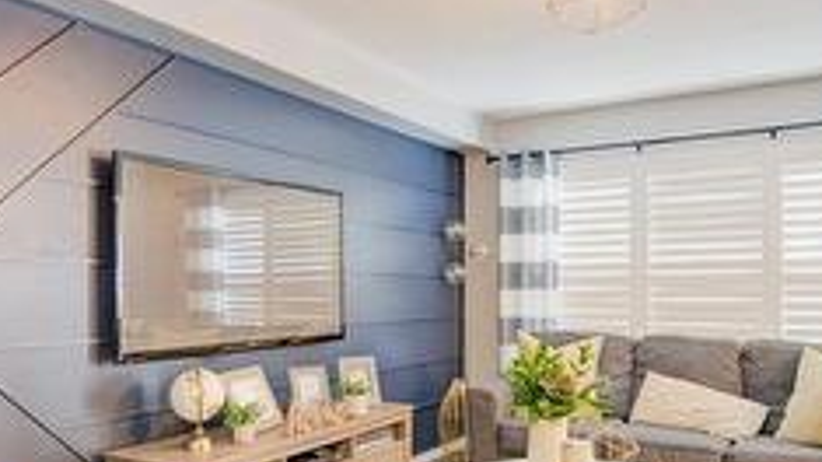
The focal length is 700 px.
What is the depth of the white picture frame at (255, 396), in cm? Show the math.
Endpoints: (255, 364), (256, 428)
Physical size ≈ 27.9 cm
Size in the image = √((256 − 255)² + (428 − 364)²) = 64 px
Depth = focal length × physical size / size in the image = 700 × 27.9 / 64 = 305.2 cm
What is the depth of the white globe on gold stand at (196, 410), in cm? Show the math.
Endpoints: (196, 367), (196, 451)
Physical size ≈ 32.9 cm
Size in the image = 451 − 367 = 84 px
Depth = focal length × physical size / size in the image = 700 × 32.9 / 84 = 274.2 cm
